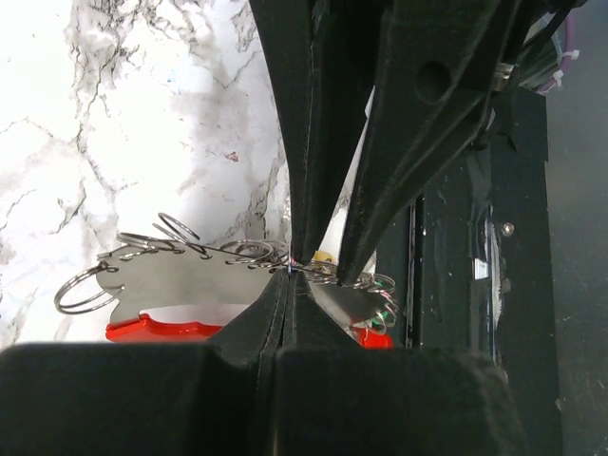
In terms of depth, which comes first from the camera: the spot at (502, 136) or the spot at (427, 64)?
The spot at (427, 64).

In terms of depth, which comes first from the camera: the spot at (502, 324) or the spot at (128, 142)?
The spot at (128, 142).

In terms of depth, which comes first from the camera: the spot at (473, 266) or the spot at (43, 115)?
The spot at (43, 115).

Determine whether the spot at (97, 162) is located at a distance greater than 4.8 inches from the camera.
Yes.

